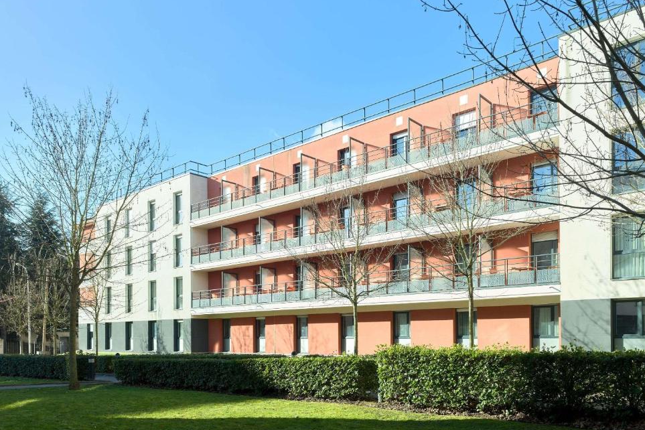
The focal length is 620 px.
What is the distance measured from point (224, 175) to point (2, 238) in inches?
1042

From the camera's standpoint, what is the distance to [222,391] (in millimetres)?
18801

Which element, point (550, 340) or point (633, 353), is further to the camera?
point (550, 340)

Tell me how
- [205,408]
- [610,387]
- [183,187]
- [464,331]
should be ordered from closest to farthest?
[610,387]
[205,408]
[464,331]
[183,187]

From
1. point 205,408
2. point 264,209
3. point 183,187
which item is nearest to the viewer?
point 205,408

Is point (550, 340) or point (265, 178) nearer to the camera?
point (550, 340)

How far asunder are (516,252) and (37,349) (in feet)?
144

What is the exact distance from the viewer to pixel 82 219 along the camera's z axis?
66.3 ft

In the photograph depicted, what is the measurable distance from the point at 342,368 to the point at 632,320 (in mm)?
11012

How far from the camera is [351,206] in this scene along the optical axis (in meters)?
26.4

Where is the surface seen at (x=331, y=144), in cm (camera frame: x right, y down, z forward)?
(47, -386, 3412)

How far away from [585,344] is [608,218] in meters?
4.70

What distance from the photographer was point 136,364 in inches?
876

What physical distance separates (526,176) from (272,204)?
50.9 ft

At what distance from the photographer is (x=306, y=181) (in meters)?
33.8

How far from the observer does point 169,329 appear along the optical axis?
140 ft

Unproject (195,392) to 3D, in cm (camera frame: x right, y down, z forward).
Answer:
(-384, 536, 1885)

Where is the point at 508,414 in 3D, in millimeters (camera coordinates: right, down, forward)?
(3763, 4040, 12638)

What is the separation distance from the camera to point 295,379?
16600 millimetres

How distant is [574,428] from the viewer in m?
11.2

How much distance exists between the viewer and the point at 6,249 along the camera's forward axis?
5056 centimetres

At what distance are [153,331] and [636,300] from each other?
33481 millimetres

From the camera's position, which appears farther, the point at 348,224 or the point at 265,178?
the point at 265,178
